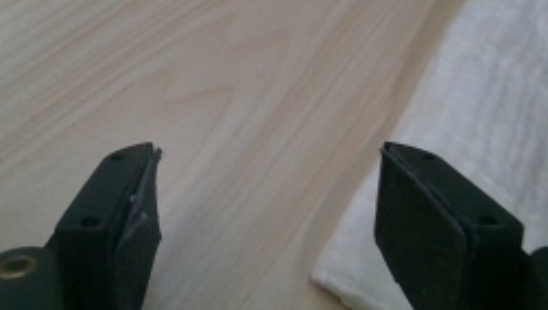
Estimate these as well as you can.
**Question:** I want to know how far the point at (533, 295) is from the camera. Answer in a sentence.
**Answer:** From where the picture was taken, the point at (533, 295) is about 68 mm away.

**Question:** is the point at (134, 308) further away than 200 mm from cam
Answer yes or no.
**Answer:** no

**Question:** Which one is less deep in the scene, the point at (180, 145) or the point at (1, 278)? Answer in a sentence.
**Answer:** From the camera's viewpoint, the closer of the point at (180, 145) and the point at (1, 278) is the point at (1, 278).

**Question:** Find the distance between the point at (153, 287) and the camera. Answer in a sentence.
**Answer:** The camera is separated from the point at (153, 287) by 128 mm.

**Question:** Can you tell if the point at (461, 273) is closer to the camera than the point at (315, 99)? Answer yes or no.
**Answer:** yes

